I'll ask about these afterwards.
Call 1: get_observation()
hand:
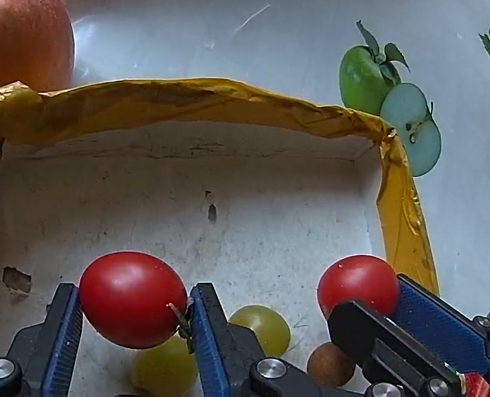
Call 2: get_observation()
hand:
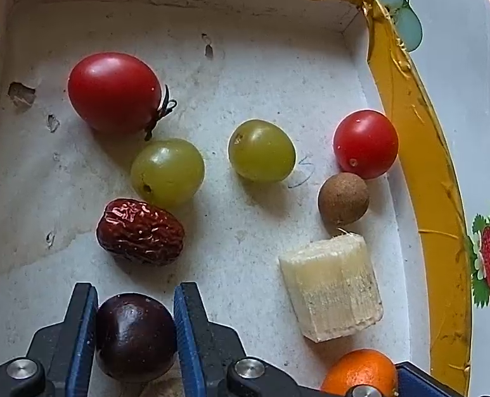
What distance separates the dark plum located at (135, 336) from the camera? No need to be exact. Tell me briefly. 10 centimetres, roughly.
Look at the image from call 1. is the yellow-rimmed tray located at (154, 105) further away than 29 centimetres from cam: no
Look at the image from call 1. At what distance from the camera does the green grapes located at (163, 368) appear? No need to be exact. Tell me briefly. Somewhere near 13 centimetres.
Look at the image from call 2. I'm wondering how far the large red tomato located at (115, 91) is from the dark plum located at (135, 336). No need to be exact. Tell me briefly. Around 8 centimetres.
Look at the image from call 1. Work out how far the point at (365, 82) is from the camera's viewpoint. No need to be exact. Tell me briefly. About 22 centimetres.
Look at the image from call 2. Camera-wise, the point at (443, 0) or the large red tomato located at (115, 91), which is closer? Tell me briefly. The large red tomato located at (115, 91).
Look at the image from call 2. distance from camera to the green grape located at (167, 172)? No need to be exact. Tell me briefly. 13 centimetres from the camera.
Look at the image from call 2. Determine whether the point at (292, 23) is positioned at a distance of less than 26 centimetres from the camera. yes
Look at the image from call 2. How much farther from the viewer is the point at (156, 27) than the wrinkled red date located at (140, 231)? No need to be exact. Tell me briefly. 4 centimetres farther.
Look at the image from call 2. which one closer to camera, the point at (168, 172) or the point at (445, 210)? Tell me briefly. Going with the point at (168, 172).
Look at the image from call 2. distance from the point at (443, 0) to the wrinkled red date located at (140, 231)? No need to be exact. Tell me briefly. Approximately 29 centimetres.
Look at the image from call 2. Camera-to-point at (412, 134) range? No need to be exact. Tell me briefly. 17 centimetres.
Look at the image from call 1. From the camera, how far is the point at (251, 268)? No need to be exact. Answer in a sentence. The camera is 17 centimetres from the point at (251, 268).
